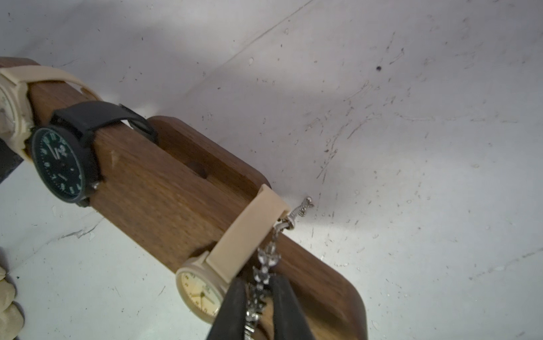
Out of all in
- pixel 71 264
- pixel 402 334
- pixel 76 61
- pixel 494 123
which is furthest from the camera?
pixel 71 264

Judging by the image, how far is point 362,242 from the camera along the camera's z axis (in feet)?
0.58

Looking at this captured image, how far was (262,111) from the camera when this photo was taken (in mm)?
177

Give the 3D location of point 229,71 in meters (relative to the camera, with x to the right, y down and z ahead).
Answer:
(-0.035, -0.075, 0.178)

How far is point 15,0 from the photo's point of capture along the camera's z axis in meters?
0.21

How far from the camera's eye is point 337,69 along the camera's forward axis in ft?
0.54

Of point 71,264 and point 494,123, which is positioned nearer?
point 494,123

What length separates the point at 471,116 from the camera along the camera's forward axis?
15.4 cm

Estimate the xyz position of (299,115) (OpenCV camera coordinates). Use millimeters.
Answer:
(21, -39, 173)

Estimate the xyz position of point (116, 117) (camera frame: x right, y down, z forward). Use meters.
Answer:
(-0.086, -0.027, 0.117)

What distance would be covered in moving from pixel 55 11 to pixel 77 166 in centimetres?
21.0

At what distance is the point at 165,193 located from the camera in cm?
10.5

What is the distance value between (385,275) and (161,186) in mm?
168

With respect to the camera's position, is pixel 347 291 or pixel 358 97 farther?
pixel 358 97

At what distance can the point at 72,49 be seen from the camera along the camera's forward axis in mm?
203

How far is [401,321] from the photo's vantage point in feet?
0.59

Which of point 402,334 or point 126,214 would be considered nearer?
point 126,214

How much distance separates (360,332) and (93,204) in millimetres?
146

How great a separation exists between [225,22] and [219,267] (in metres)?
0.17

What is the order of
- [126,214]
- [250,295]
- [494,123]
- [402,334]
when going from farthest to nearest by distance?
[402,334] > [494,123] > [126,214] > [250,295]

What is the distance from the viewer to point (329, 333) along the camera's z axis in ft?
0.32

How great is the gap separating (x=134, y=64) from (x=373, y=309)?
27.7 cm

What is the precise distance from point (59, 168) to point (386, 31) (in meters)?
0.21
